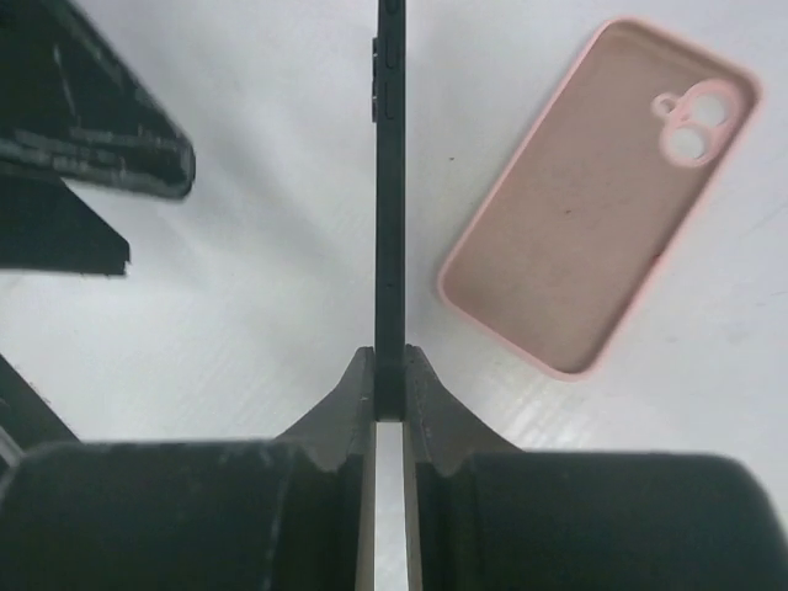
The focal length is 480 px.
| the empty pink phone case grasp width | 3 inches |
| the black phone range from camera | 5 inches |
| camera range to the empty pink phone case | 8 inches |
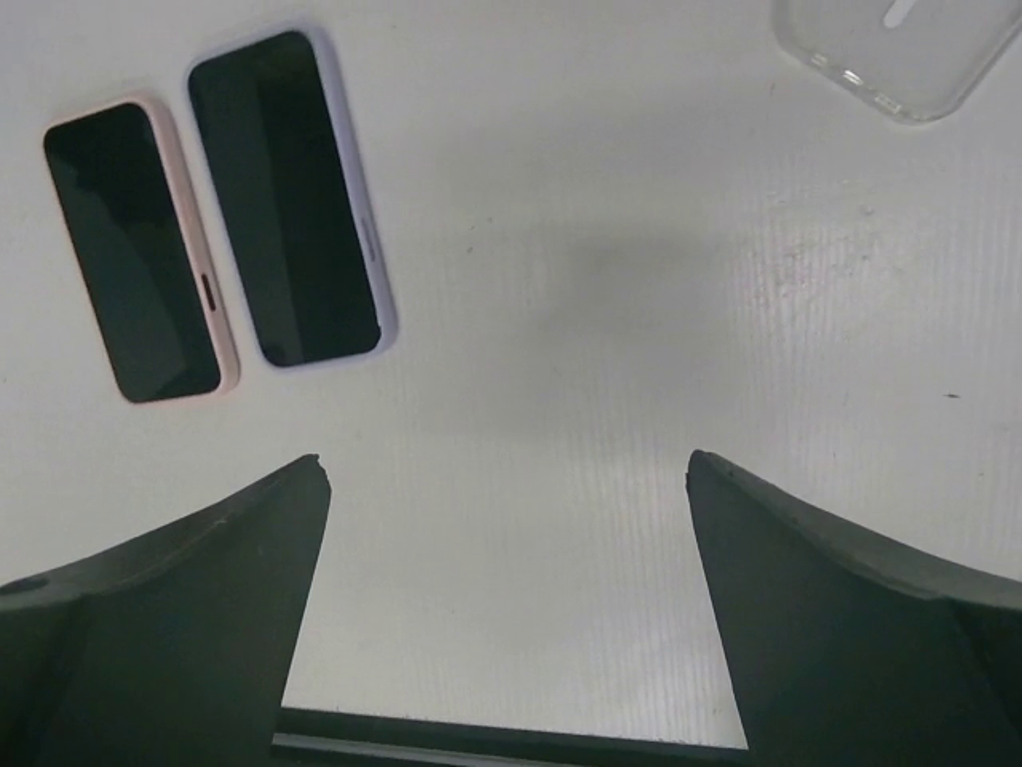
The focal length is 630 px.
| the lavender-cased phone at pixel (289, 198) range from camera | 11 inches |
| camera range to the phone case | 9 inches |
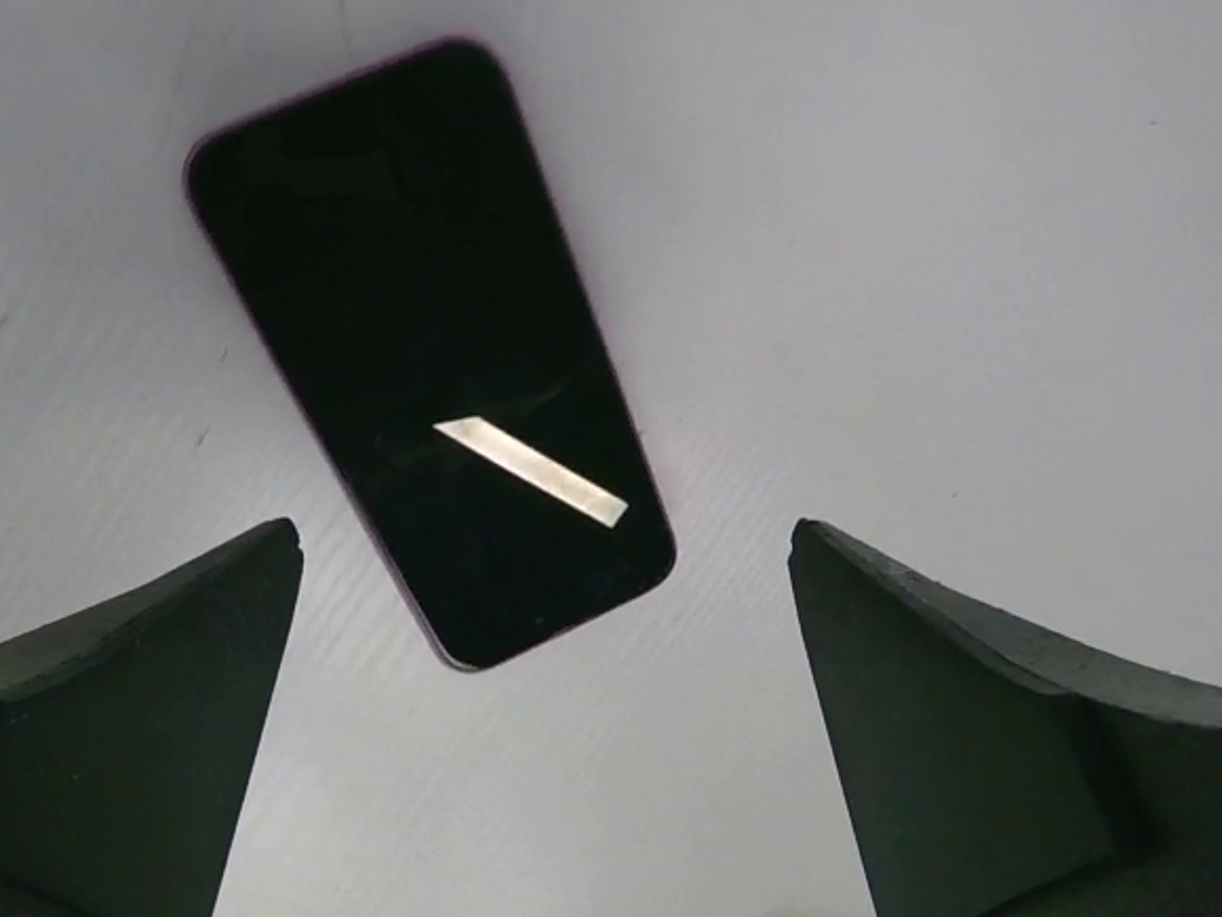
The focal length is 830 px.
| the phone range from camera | 7 inches |
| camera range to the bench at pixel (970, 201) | 9 inches |
